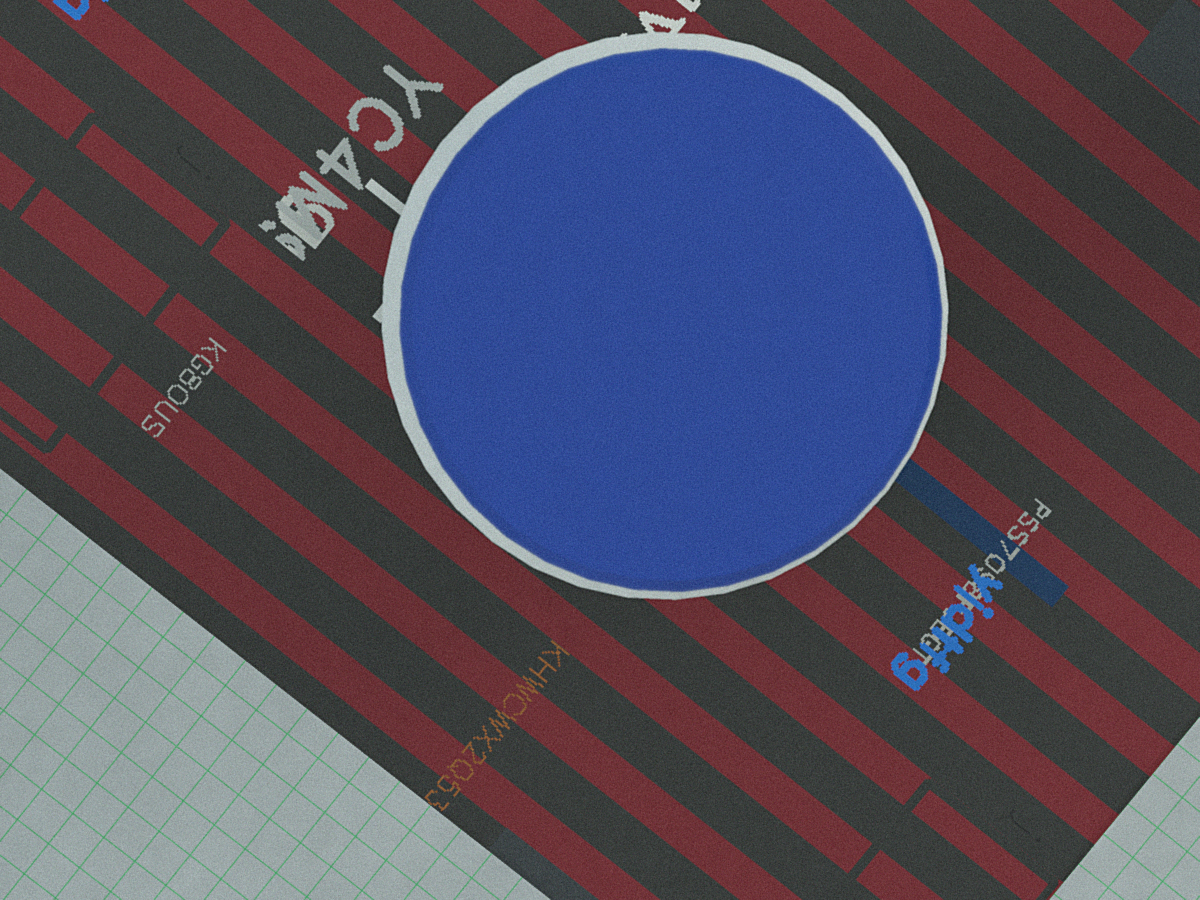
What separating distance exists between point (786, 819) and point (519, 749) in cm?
5.6

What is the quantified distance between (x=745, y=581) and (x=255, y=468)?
148mm

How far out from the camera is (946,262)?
0.551m

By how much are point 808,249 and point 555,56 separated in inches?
2.03

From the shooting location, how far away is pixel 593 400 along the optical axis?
16.28 inches

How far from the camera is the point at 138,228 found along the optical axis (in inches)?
21.51

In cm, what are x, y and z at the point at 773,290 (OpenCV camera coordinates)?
(2.6, -2.4, 41.3)

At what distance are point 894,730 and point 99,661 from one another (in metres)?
0.709

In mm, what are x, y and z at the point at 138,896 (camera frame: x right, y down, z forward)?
(-202, 196, 1219)

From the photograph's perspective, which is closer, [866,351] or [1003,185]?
[866,351]

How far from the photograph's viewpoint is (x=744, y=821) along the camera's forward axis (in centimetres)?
55.9

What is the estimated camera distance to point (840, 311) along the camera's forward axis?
0.413 meters

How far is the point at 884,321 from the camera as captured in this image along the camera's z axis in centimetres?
41.4

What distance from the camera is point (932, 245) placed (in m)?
0.432

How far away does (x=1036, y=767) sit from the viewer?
56.0 cm

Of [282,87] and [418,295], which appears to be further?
[282,87]

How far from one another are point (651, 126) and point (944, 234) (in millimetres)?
153

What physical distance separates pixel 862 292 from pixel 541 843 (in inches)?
7.28

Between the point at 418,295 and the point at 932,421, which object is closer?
the point at 418,295

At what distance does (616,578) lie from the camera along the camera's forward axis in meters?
0.416

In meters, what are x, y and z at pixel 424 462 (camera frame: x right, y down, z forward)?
(-0.027, 0.002, 0.433)
